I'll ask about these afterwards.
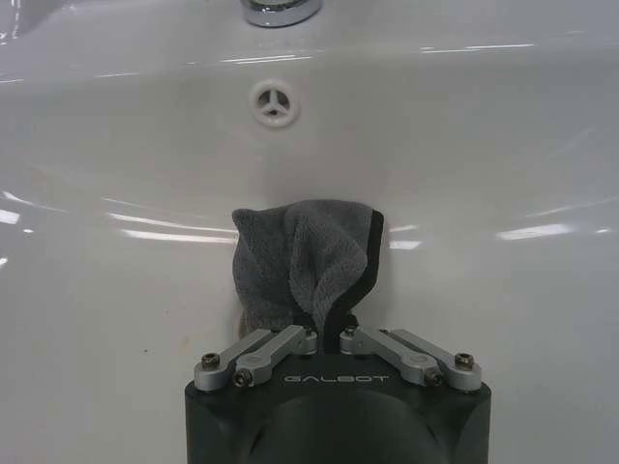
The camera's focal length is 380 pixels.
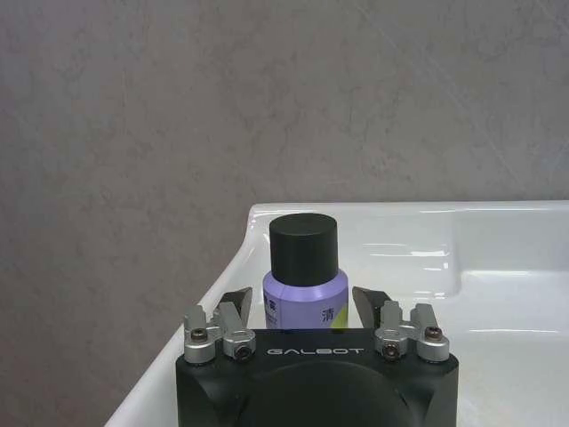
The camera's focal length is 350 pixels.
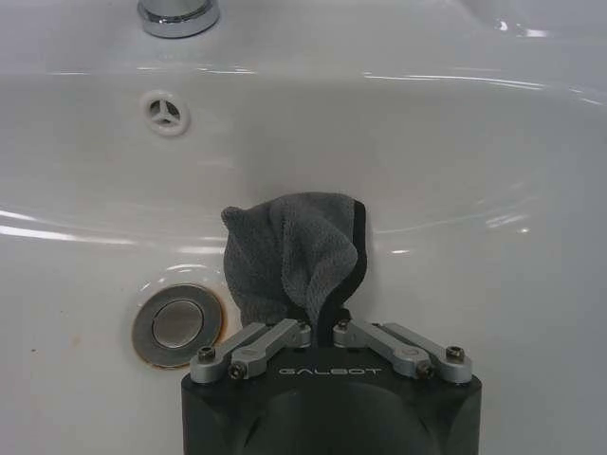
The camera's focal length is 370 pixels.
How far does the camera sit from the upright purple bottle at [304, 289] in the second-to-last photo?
Estimated at 166 millimeters.
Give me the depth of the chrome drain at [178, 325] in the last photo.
Maybe 246 millimeters.
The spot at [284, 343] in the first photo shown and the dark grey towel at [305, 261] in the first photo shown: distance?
That's roughly 62 millimeters.
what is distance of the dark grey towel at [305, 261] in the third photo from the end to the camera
Looks like 194 millimeters.
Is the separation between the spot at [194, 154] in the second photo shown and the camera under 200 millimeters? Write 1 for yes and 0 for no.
0
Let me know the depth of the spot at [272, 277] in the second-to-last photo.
I'd say 175 millimeters.
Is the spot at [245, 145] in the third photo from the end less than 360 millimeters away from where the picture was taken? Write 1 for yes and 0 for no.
1
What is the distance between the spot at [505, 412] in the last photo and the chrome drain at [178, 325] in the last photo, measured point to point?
My estimate is 203 millimeters.
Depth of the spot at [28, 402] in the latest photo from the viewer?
Depth: 220 millimeters.
